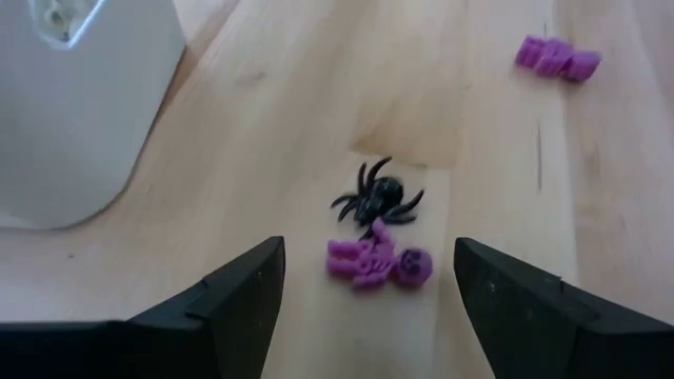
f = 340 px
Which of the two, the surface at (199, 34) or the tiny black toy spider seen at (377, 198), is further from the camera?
the surface at (199, 34)
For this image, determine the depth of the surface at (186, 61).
6.8 in
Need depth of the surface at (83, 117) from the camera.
4.3 in
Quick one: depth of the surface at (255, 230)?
4.9 in
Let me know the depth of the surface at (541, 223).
4.9 in
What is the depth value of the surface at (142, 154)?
5.6 in
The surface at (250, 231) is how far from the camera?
4.9 in
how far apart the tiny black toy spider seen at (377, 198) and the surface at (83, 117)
4.0 in
